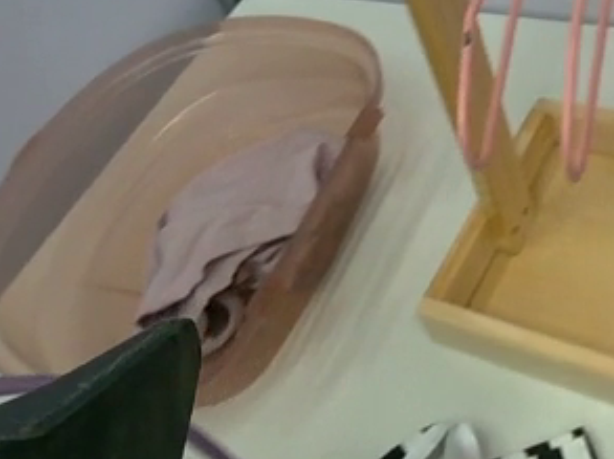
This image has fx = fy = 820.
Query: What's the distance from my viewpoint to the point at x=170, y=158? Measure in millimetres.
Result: 929 mm
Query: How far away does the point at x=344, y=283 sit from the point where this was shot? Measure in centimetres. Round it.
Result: 75 cm
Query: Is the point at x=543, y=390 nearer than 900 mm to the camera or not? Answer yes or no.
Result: yes
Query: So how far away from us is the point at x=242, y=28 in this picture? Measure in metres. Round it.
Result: 0.88 m
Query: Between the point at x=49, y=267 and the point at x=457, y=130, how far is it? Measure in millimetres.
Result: 461 mm
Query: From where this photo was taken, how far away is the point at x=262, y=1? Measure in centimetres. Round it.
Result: 109 cm
